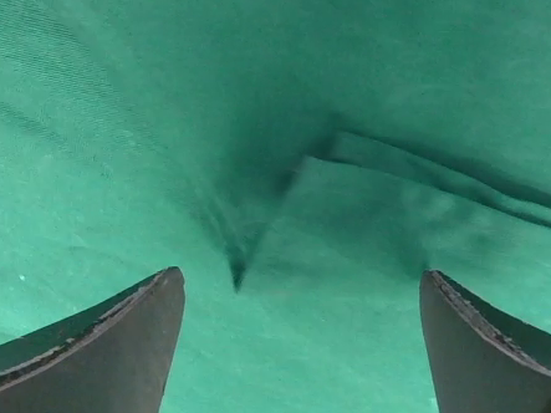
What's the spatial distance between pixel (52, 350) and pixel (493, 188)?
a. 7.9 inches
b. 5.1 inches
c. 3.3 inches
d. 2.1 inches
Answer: b
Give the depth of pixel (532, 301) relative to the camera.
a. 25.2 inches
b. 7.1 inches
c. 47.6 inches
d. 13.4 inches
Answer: b
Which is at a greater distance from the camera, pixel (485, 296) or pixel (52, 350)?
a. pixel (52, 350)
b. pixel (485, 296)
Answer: b
